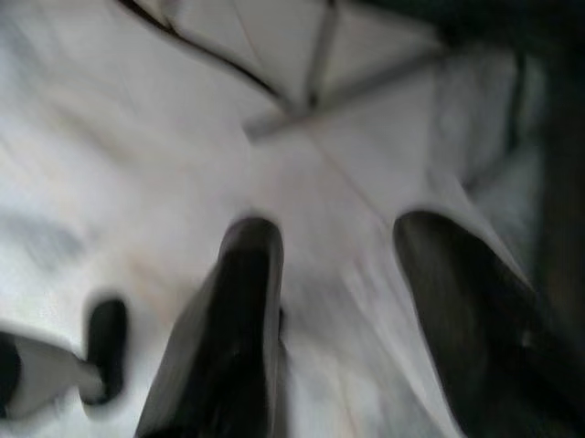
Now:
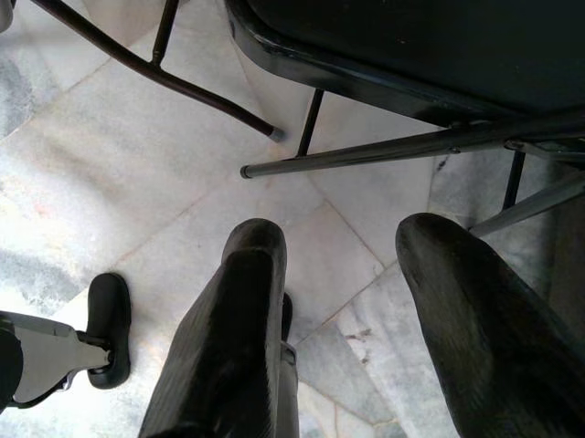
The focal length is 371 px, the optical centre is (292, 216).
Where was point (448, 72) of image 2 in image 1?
out of view
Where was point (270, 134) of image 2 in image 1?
[273, 97]
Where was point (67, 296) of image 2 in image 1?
[74, 257]
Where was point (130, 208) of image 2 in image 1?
[137, 171]
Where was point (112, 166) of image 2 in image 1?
[119, 131]
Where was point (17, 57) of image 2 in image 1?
[25, 28]
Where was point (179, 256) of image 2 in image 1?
[186, 217]
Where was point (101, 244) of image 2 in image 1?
[108, 205]
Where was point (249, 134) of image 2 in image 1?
[252, 99]
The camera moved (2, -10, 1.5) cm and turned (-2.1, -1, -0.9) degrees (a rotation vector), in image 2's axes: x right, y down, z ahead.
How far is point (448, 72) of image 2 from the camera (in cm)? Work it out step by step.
Same point in image 1: out of view, so can't triangulate
Estimated depth ≈ 28.9 cm
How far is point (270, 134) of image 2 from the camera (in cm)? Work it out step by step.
Same point in image 1: (273, 97)
Lens distortion: small
Corrected for the turn = (273, 97) rotated by (2.1, 1, 0.9) degrees = (281, 82)
Parallax in y = 82 - 134 = -52 px
Pixels from centre = 82 - 216 = -134 px
Depth = (focal length · move down - pixels from centre · move ahead) / parallax = (371 · (-10) - (-134) · 1.5) / (-52) = (-3710 - (-201)) / (-52) = -3509 / (-52) = 67.5 cm
